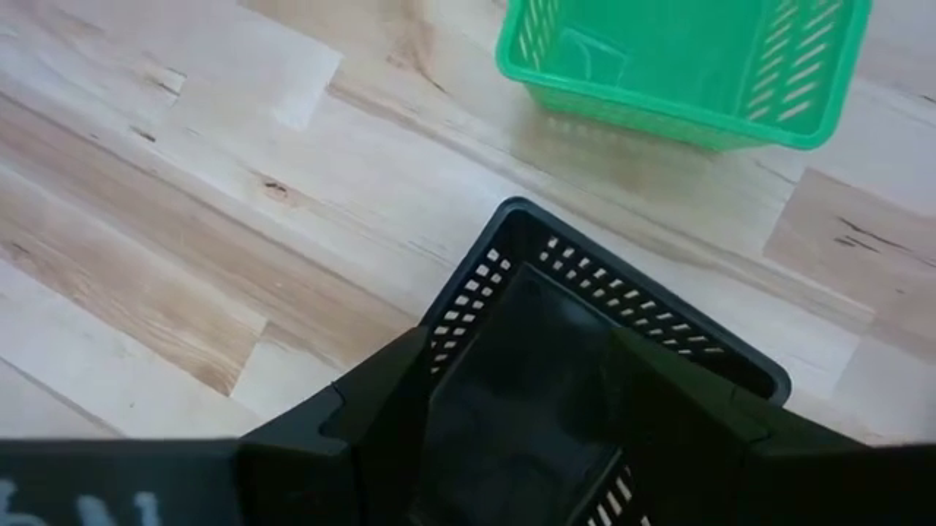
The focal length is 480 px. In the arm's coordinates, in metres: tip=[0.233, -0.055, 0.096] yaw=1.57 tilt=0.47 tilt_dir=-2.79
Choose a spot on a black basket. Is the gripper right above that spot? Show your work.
Black basket: pixel (534, 298)
Going straight down, the gripper lands at: (538, 327)
Error right in the picture ≈ -0.001 m
Error up in the picture ≈ 0.013 m
Picture right, in the arm's axes = (cos(yaw), sin(yaw)) = (cos(1.57), sin(1.57)) = (0.001, 1.000)
Picture up, in the arm's axes = (-sin(yaw), cos(yaw)) = (-1.000, 0.001)
Move = error right × picture right + error up × picture up = -0.001 × (0.001, 1.000) + 0.013 × (-1.000, 0.001) = (-0.013, -0.001) m
Target = tip + move = (0.233, -0.055) + (-0.013, -0.001) = (0.220, -0.056) m
Distance to move = √((-0.013)² + (-0.001)²) = 0.013 m
Lined up (within 0.02 m)? 0.013 < 0.02, so yes
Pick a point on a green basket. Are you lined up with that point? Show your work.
Green basket: pixel (720, 73)
Going straight down, the gripper lands at: (538, 327)
Error right in the picture ≈ 0.083 m
Error up in the picture ≈ 0.113 m
Picture right, in the arm's axes = (cos(yaw), sin(yaw)) = (cos(1.57), sin(1.57)) = (0.001, 1.000)
Picture up, in the arm's axes = (-sin(yaw), cos(yaw)) = (-1.000, 0.001)
Move = error right × picture right + error up × picture up = 0.083 × (0.001, 1.000) + 0.113 × (-1.000, 0.001) = (-0.113, 0.083) m
Target = tip + move = (0.233, -0.055) + (-0.113, 0.083) = (0.120, 0.028) m
Distance to move = √((-0.113)² + 0.083²) = 0.140 m
Lined up (within 0.02 m)? 0.140 ≥ 0.02, so no
